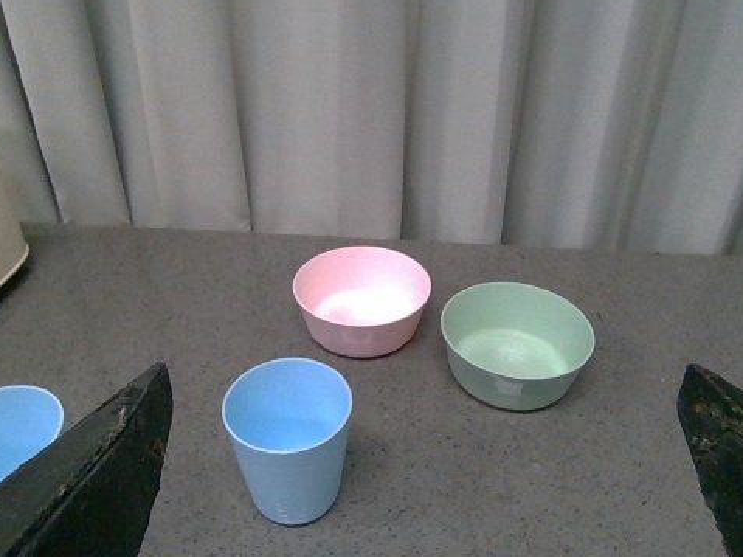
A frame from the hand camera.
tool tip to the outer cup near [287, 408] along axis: 8.8 in
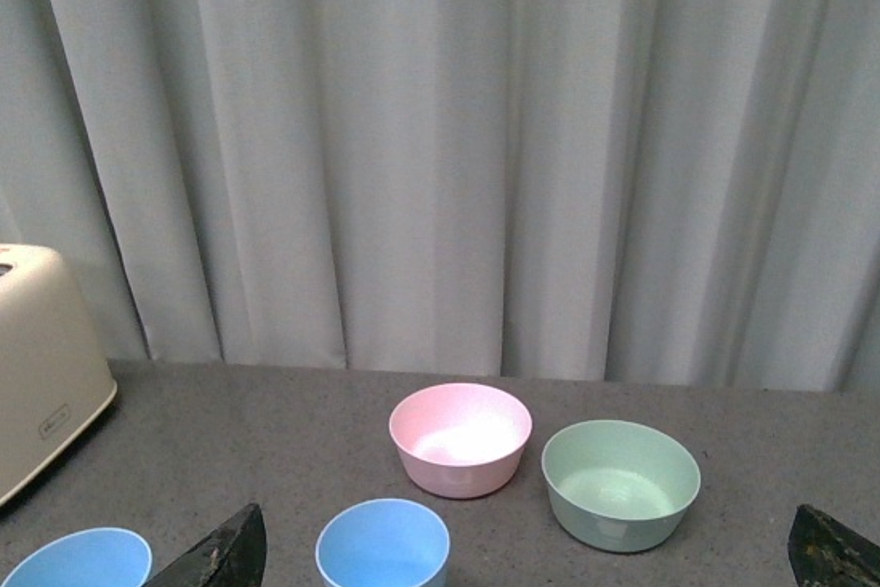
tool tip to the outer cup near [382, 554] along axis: 8.8 in
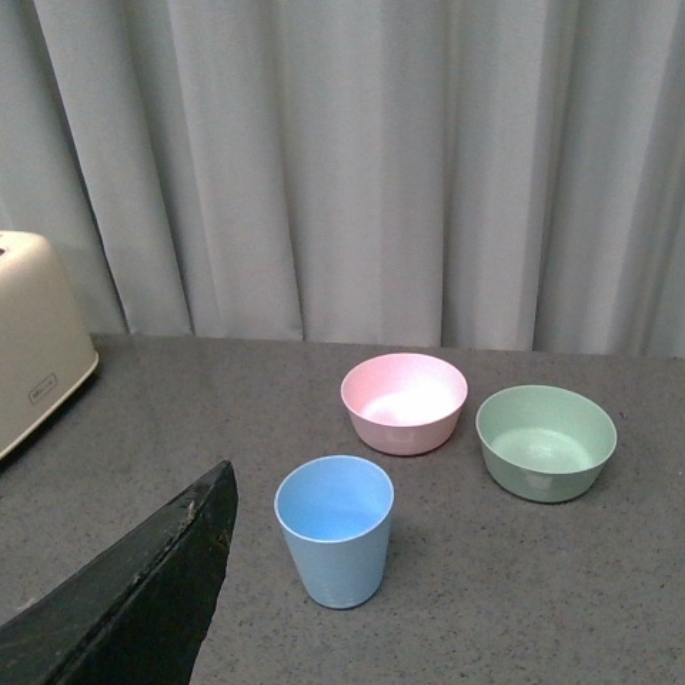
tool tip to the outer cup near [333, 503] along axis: 8.8 in
